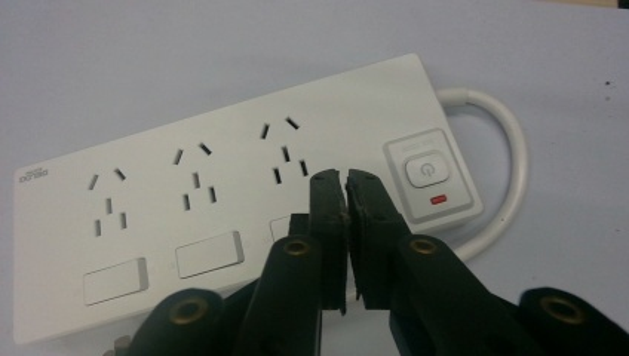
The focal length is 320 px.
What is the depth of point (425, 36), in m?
0.190
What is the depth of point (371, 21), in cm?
19.6
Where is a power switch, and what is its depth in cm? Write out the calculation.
Location: (426, 166)
Edges: (406, 175), (446, 163)
Apparent size = sqrt((446 - 406)^2 + (175 - 163)^2) = 42 px
Real size: about 1.8 cm
Depth = focal length * real size / apparent size = 320 * 1.8 / 42 = 13.7 cm
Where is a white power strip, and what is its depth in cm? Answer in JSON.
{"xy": [153, 212], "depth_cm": 14.9}
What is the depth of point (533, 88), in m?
0.175
